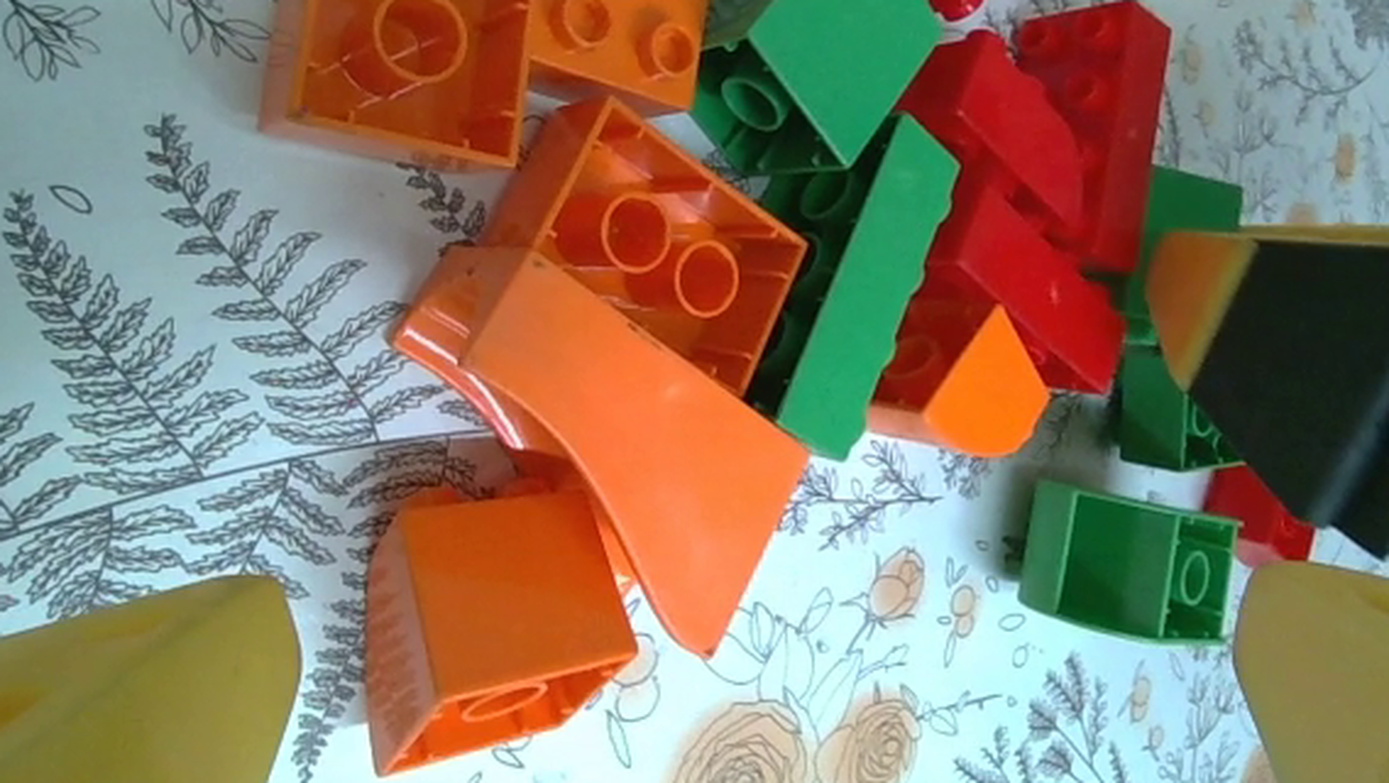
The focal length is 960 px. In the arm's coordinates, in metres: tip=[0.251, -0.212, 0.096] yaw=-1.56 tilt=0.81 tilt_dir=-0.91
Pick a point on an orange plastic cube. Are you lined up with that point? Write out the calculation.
Orange plastic cube: at (399, 40)
Spot straight below the gripper: (478, 490)
Offset right in the image ~ -0.011 m
Offset up in the image ~ 0.068 m
Image right, in the arm's axes = (cos(yaw), sin(yaw)) = (cos(-1.56), sin(-1.56)) = (0.011, -1.000)
Image up, in the arm's axes = (-sin(yaw), cos(yaw)) = (1.000, 0.011)
Move = offset right * image right + offset up * image up = -0.011 * (0.011, -1.000) + 0.068 * (1.000, 0.011) = (0.068, 0.012) m
New position = tip + move = (0.251, -0.212) + (0.068, 0.012) = (0.319, -0.200) m
Distance to move = sqrt(0.068**2 + 0.012**2) = 0.069 m
Lined up (within 0.02 m)? 0.069 >= 0.02, so no
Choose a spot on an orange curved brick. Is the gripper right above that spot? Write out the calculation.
Orange curved brick: at (693, 475)
Spot straight below the gripper: (478, 490)
Offset right in the image ~ 0.028 m
Offset up in the image ~ 0.002 m
Image right, in the arm's axes = (cos(yaw), sin(yaw)) = (cos(-1.56), sin(-1.56)) = (0.011, -1.000)
Image up, in the arm's axes = (-sin(yaw), cos(yaw)) = (1.000, 0.011)
Move = offset right * image right + offset up * image up = 0.028 * (0.011, -1.000) + 0.002 * (1.000, 0.011) = (0.002, -0.028) m
New position = tip + move = (0.251, -0.212) + (0.002, -0.028) = (0.253, -0.240) m
Distance to move = sqrt(0.002**2 + (-0.028)**2) = 0.028 m
Lined up (within 0.02 m)? 0.028 >= 0.02, so no
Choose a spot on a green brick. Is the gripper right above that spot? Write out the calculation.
Green brick: at (1116, 566)
Spot straight below the gripper: (478, 490)
Offset right in the image ~ 0.153 m
Offset up in the image ~ -0.040 m
Image right, in the arm's axes = (cos(yaw), sin(yaw)) = (cos(-1.56), sin(-1.56)) = (0.011, -1.000)
Image up, in the arm's axes = (-sin(yaw), cos(yaw)) = (1.000, 0.011)
Move = offset right * image right + offset up * image up = 0.153 * (0.011, -1.000) + (-0.040) * (1.000, 0.011) = (-0.038, -0.153) m
New position = tip + move = (0.251, -0.212) + (-0.038, -0.153) = (0.213, -0.365) m
Distance to move = sqrt((-0.038)**2 + (-0.153)**2) = 0.158 m
Lined up (within 0.02 m)? 0.158 >= 0.02, so no
